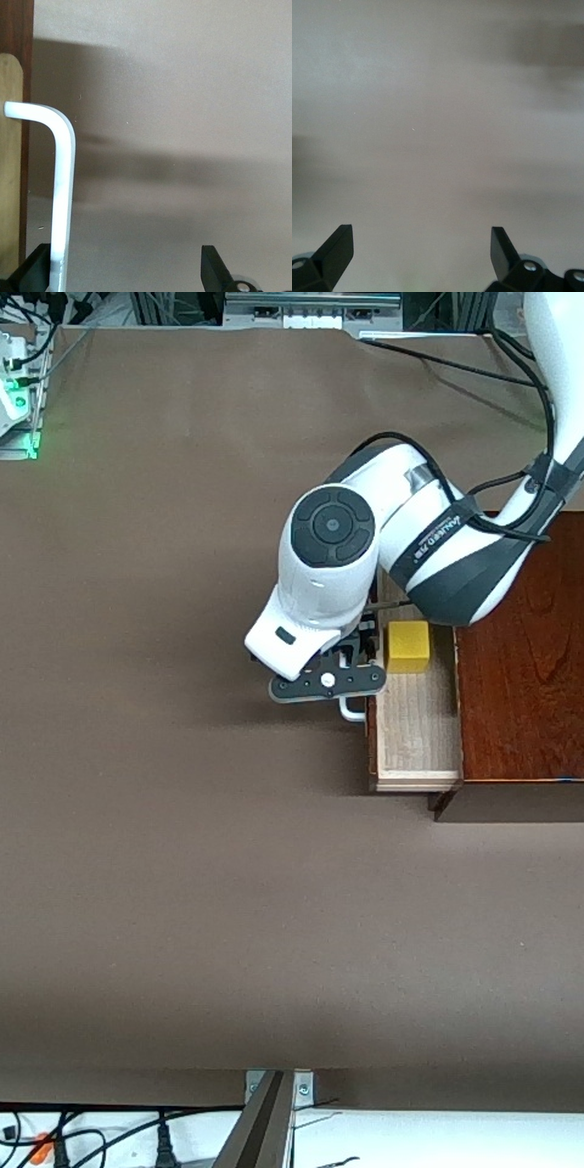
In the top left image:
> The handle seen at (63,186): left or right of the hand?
left
